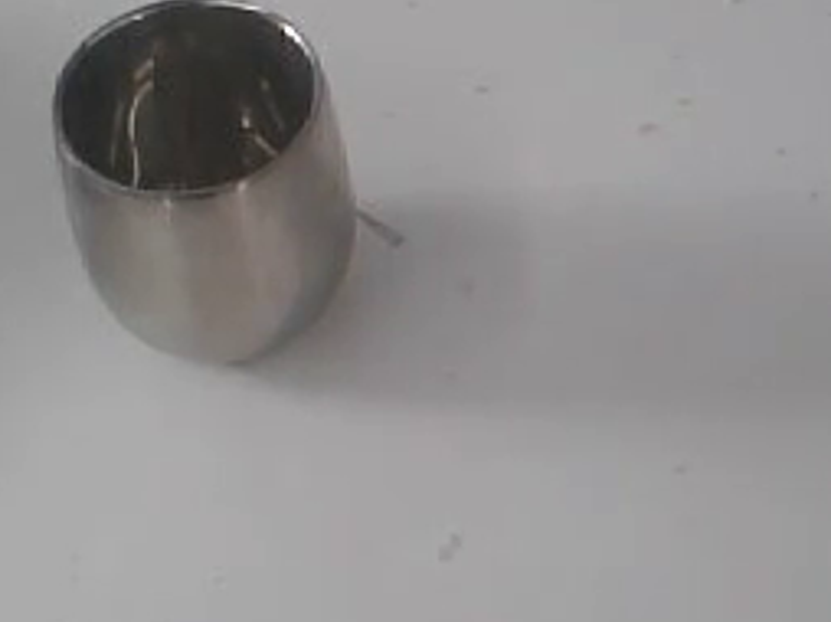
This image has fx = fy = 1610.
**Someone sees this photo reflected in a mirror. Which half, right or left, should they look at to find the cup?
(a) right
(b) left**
a

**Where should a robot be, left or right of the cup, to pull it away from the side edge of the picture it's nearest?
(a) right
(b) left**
a

